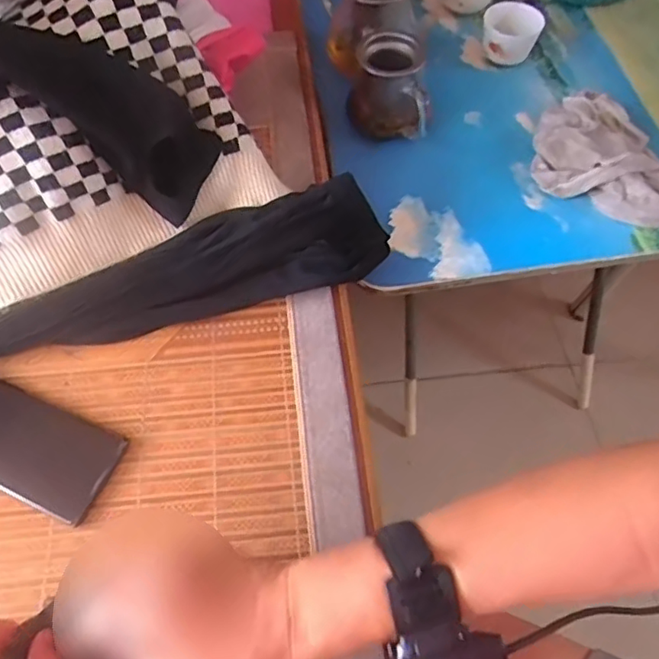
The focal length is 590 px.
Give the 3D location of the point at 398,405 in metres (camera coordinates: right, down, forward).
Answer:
(0.134, 0.147, 1.163)

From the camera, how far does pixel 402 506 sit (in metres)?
1.35

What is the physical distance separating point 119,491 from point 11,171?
28.0cm

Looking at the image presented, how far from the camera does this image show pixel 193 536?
337mm

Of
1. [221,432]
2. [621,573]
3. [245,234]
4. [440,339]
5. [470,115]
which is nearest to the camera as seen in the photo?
[621,573]

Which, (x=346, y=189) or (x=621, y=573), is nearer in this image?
(x=621, y=573)

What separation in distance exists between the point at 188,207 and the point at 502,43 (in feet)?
1.53

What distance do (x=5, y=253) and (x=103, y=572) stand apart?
30.9 centimetres

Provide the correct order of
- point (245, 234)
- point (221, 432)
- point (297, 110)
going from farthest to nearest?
point (297, 110), point (245, 234), point (221, 432)

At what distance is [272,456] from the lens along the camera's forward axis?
0.46m

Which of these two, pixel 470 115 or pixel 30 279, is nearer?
pixel 30 279

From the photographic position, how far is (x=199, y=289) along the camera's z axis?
523 millimetres

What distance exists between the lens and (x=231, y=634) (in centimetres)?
32.0

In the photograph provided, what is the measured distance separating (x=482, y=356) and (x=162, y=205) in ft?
3.19

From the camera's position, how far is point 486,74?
0.74 metres

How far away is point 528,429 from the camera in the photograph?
4.119 ft

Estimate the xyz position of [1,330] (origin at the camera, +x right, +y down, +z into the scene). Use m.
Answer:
(-0.278, 0.000, 0.492)

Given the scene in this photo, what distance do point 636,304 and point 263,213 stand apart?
102.7 centimetres

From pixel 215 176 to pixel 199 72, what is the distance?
9.3cm

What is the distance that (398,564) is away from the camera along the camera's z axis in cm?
32.0

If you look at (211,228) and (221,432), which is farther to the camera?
(211,228)

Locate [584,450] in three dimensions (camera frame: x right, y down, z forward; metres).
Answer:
(0.520, 0.247, 1.243)

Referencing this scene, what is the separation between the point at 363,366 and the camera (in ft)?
3.78
